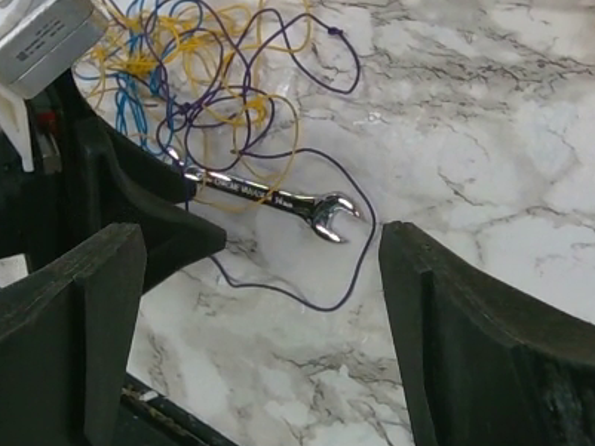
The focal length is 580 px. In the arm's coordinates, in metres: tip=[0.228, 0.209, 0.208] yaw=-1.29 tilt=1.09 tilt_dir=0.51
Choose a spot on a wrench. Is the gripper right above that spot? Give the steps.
Wrench: pixel (318, 209)
Going straight down, the gripper lands at: (412, 247)
Gap right in the picture ≈ -0.053 m
Gap up in the picture ≈ 0.023 m
Picture right, in the arm's axes = (cos(yaw), sin(yaw)) = (cos(-1.29), sin(-1.29)) = (0.277, -0.961)
Picture up, in the arm's axes = (-sin(yaw), cos(yaw)) = (0.961, 0.277)
Move = gap right * picture right + gap up * picture up = -0.053 * (0.277, -0.961) + 0.023 * (0.961, 0.277) = (0.007, 0.057) m
Goal = tip + move = (0.228, 0.209) + (0.007, 0.057) = (0.235, 0.266) m
Distance to move = sqrt(0.007^2 + 0.057^2) = 0.057 m
Lined up (within 0.02 m)? 0.057 >= 0.02, so no
